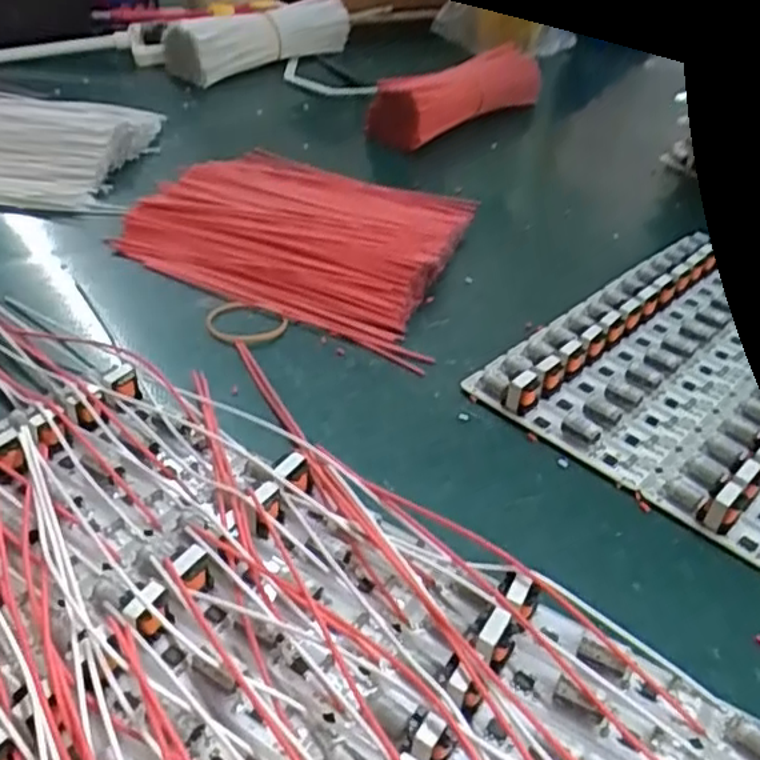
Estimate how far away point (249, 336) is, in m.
0.307
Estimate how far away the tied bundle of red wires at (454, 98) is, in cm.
51.6
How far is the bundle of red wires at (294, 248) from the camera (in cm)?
36.4
